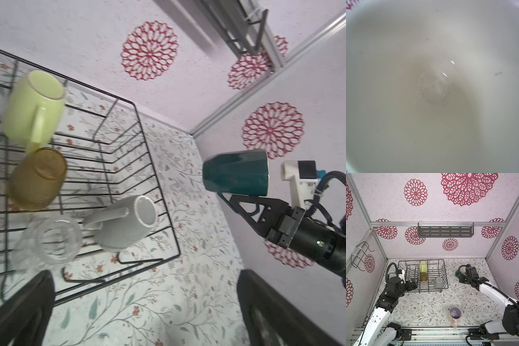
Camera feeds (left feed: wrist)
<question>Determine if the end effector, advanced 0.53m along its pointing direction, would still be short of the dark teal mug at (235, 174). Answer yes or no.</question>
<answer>no</answer>
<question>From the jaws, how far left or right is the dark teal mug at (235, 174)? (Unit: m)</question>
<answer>right: 0.163m</answer>
